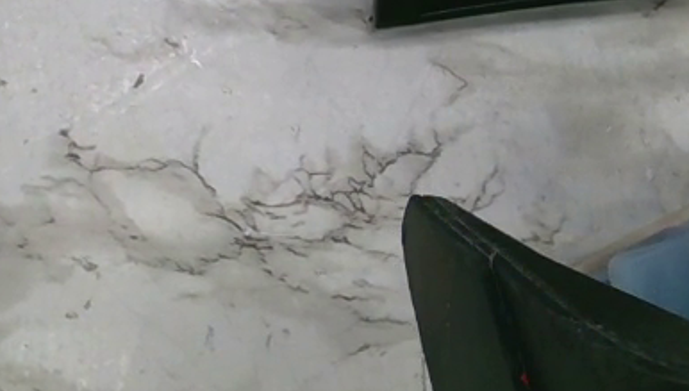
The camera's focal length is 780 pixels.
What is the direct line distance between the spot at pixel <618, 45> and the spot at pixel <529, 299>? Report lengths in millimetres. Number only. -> 246
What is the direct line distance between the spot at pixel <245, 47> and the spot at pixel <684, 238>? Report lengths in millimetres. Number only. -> 179
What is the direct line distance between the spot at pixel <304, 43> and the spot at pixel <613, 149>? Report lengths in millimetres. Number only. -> 127
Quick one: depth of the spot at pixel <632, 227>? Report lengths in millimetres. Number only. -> 324
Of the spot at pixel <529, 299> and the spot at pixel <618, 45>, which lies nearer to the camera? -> spot at pixel <529, 299>
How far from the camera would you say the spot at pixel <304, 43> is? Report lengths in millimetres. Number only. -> 302
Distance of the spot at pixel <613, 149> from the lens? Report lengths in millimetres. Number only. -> 322
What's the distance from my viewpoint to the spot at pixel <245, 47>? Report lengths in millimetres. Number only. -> 299
